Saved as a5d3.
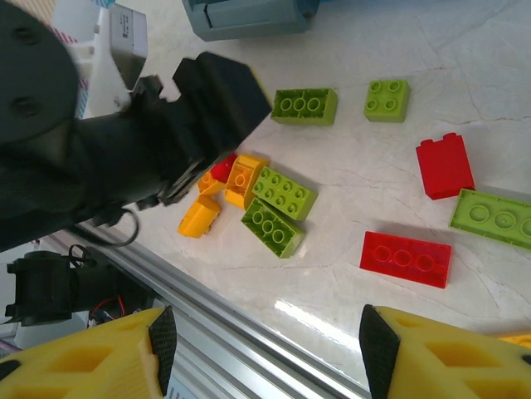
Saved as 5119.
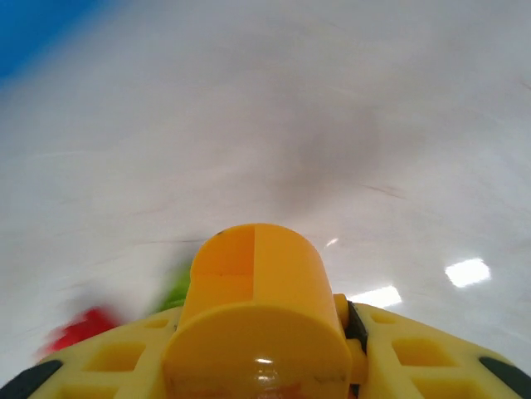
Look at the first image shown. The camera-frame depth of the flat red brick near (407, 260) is 252mm.
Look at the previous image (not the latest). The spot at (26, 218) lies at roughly 152mm from the camera.
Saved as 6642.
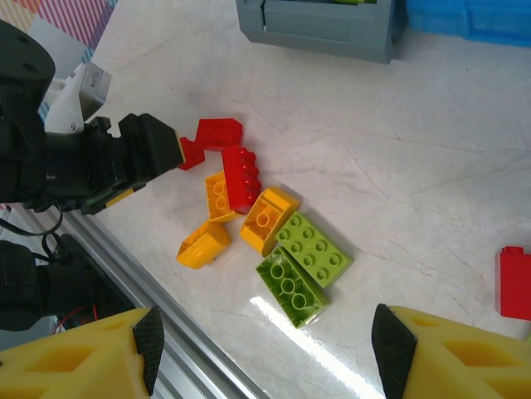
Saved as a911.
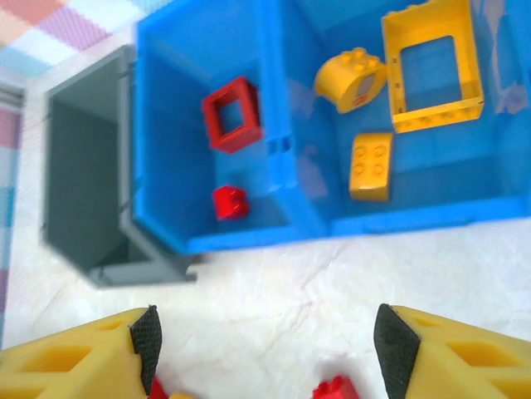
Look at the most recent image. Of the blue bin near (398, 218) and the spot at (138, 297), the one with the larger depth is the spot at (138, 297).
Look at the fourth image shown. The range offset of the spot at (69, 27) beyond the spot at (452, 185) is 261mm.
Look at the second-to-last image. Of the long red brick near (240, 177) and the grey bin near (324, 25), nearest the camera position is the grey bin.
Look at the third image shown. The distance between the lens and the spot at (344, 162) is 295mm.
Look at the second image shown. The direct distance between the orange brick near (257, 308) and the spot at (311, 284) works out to 15mm.
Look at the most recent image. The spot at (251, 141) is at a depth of 369mm.
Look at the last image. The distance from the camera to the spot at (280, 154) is 231mm.
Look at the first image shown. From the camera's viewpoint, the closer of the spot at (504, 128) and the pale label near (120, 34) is the pale label near (120, 34).
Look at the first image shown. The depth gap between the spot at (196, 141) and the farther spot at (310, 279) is 132mm.
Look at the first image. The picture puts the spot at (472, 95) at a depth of 259mm.
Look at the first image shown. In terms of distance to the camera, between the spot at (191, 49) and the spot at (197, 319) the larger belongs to the spot at (191, 49).
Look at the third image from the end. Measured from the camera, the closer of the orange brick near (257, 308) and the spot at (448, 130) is the orange brick near (257, 308).
